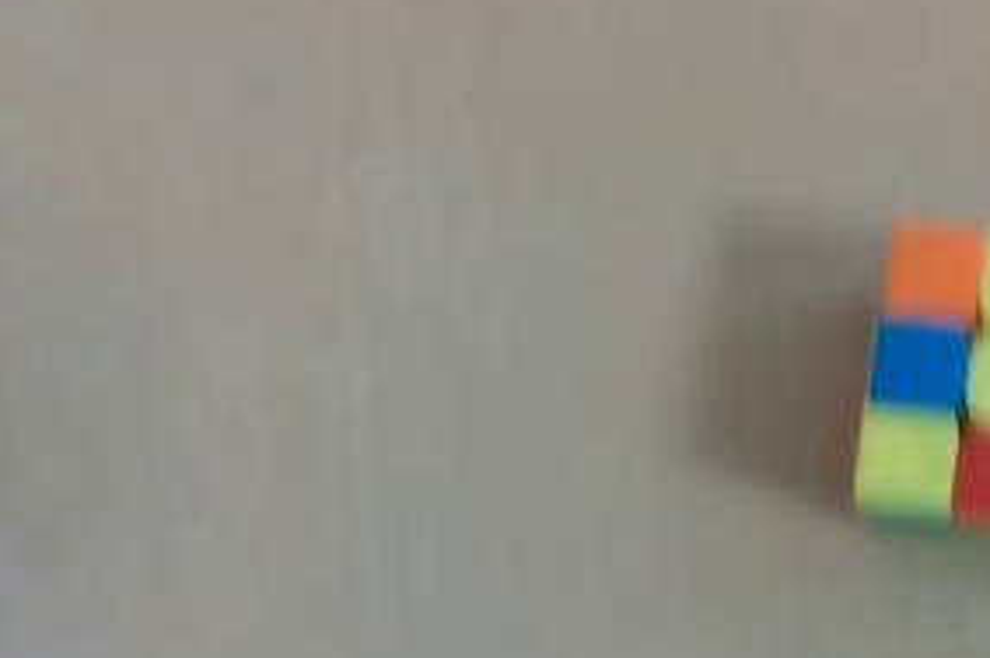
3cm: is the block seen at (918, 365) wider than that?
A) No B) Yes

A) No

